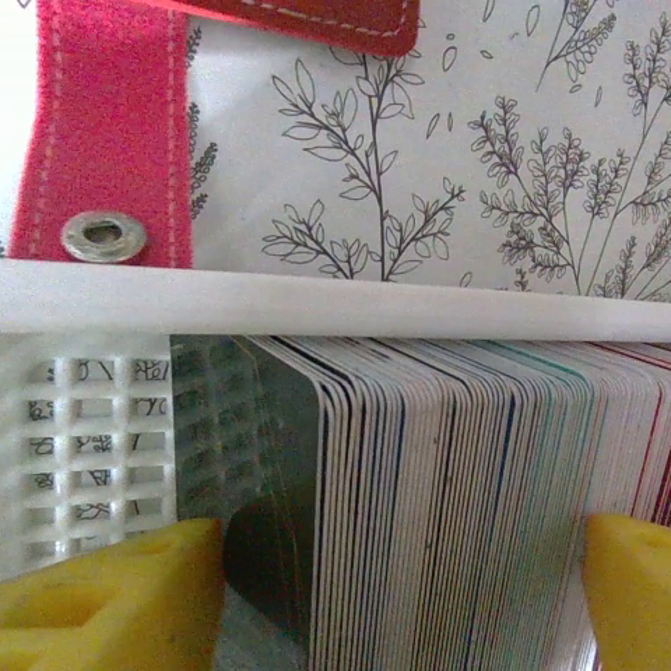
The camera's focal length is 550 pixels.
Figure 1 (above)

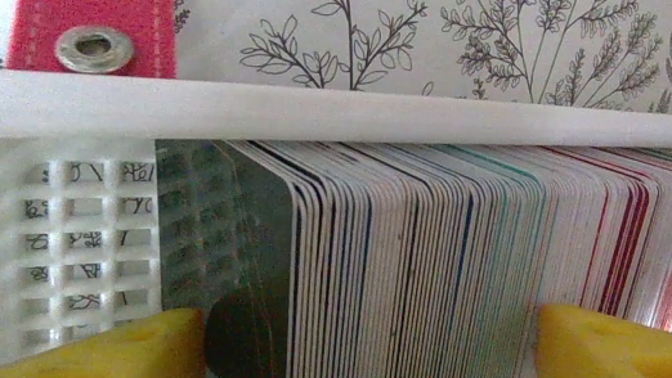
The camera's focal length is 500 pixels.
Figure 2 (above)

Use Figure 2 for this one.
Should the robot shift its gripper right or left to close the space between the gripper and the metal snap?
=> Left
